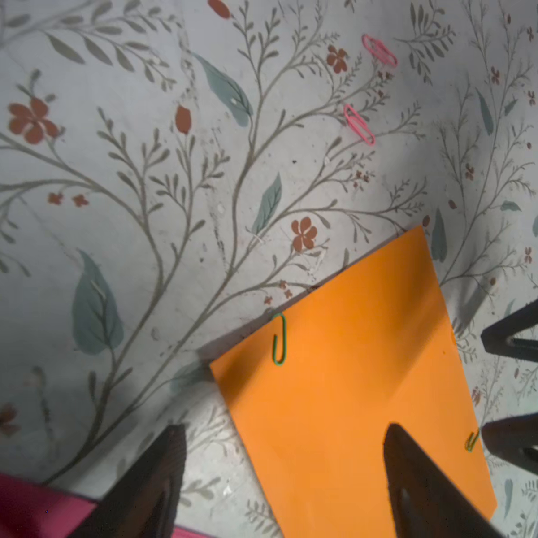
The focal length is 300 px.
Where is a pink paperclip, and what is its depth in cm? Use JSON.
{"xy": [354, 120], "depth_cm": 16.4}
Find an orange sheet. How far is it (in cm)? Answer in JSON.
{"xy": [369, 370], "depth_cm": 16.5}
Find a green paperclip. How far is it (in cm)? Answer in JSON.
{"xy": [279, 363], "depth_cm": 13.8}
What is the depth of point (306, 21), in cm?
15.0
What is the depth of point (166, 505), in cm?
8.3
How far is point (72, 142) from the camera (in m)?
0.101
